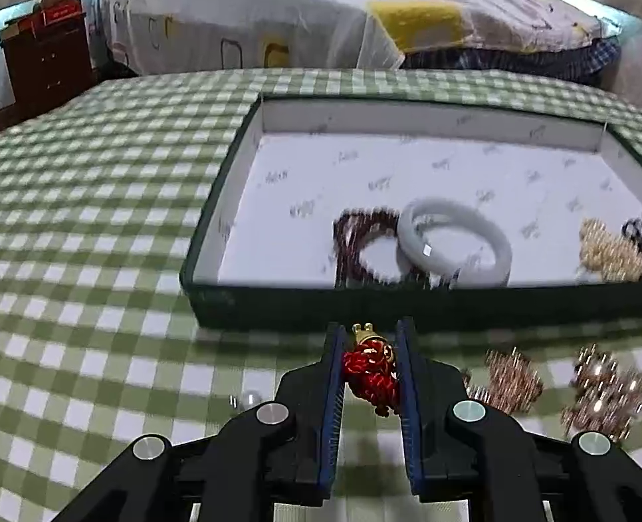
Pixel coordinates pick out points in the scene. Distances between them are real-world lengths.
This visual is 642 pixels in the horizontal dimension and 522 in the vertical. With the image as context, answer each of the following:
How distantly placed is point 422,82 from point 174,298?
41.4cm

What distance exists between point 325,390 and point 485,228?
0.180 metres

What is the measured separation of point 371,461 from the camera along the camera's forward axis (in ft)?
0.483

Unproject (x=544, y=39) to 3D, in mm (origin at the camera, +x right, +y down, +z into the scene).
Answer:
(576, -581, 838)

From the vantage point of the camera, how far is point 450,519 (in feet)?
0.415

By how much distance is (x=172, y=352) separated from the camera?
0.185 m

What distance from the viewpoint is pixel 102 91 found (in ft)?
1.652

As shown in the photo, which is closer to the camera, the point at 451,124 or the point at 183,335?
the point at 183,335

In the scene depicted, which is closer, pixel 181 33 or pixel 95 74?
pixel 181 33

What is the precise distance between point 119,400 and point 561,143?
0.395 m

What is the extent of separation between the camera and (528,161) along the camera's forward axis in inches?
12.05

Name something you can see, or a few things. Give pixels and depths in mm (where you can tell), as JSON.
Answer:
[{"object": "green checked worktop", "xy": [34, 287], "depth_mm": 212}, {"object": "dark bead bracelet", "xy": [358, 242]}, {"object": "red knot", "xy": [369, 374], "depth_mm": 115}, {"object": "smooth white bangle", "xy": [455, 244]}]

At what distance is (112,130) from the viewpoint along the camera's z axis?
0.363 meters

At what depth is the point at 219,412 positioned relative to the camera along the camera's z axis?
163mm

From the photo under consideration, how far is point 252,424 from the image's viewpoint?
7.9 cm

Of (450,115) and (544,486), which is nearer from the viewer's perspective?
(544,486)

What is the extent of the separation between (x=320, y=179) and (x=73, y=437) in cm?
22.4

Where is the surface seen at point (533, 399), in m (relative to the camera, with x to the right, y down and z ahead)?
(0.094, 0.065, 0.159)
